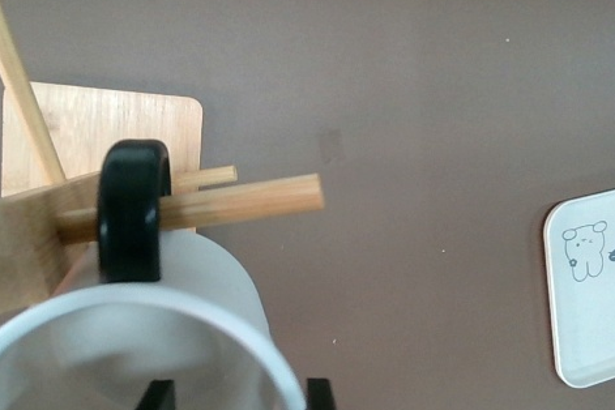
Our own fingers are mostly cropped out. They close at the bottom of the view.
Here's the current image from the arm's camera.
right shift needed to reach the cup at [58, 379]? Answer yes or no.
No.
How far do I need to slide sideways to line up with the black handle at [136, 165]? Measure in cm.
2.4 cm to the left.
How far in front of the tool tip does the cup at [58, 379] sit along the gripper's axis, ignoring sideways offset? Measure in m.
0.014 m.
